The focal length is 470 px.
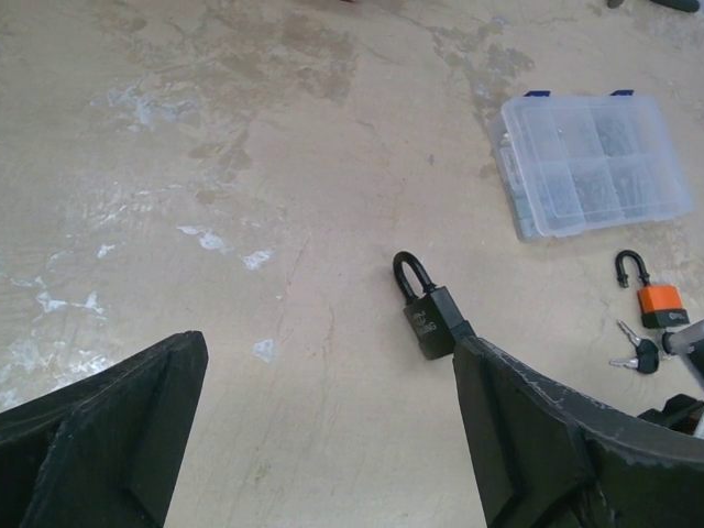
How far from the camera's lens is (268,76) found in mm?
411

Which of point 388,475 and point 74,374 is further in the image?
point 388,475

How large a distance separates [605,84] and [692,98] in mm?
150

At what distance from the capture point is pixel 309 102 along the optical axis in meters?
0.418

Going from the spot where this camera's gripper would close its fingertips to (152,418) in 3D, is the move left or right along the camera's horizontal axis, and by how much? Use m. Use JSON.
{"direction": "left", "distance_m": 0.039}

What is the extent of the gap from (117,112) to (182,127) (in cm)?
4.8

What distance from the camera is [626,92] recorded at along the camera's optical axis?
49.4cm

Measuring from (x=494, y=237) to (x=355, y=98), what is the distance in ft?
0.601

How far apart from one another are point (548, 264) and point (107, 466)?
1.459ft

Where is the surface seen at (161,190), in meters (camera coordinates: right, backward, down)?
(-0.144, -0.357, -0.055)

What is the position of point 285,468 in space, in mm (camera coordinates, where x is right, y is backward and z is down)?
(-48, -338, 147)

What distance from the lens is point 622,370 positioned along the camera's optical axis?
460 mm

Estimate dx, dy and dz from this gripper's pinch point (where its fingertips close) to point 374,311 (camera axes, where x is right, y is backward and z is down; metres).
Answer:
(0.026, -0.241, 0.014)

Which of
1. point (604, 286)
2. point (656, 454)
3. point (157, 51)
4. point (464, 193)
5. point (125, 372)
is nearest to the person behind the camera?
point (656, 454)

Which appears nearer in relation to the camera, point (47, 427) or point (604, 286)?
point (47, 427)

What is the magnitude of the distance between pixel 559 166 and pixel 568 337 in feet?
0.530

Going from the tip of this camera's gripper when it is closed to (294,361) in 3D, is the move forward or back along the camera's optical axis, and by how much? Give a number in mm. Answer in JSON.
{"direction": "forward", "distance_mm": 211}

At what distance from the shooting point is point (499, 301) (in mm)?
432

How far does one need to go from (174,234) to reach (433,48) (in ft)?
1.047

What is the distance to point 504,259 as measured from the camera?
17.56 inches

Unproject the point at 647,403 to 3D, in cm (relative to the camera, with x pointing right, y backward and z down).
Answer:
(29.2, -46.0, 13.8)

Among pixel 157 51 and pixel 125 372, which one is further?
pixel 157 51

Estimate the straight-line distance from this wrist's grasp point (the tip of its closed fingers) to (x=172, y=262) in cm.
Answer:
23.7

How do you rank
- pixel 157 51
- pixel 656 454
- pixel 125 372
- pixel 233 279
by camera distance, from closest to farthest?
pixel 656 454 < pixel 125 372 < pixel 233 279 < pixel 157 51

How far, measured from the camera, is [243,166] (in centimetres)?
38.4

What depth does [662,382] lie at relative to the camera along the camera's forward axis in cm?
47.3

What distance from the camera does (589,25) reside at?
0.574 m
